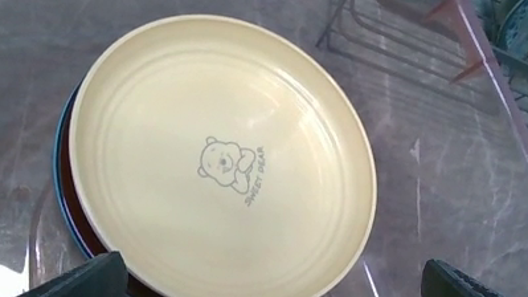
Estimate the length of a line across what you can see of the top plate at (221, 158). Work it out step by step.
Physical size: about 19.6 cm
Edges: (106, 50), (337, 281)
Size in the image = sqrt((337 - 106)^2 + (281 - 50)^2) = 327 px
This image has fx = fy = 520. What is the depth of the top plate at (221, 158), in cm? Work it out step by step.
Distance from the camera = focal length * physical size / size in the image = 520 * 19.6 / 327 = 31.2 cm
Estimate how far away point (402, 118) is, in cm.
47.5
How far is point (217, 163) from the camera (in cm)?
33.8
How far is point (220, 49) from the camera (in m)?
0.353
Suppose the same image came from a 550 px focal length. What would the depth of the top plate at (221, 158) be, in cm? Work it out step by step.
Distance from the camera = focal length * physical size / size in the image = 550 * 19.6 / 327 = 33.0 cm
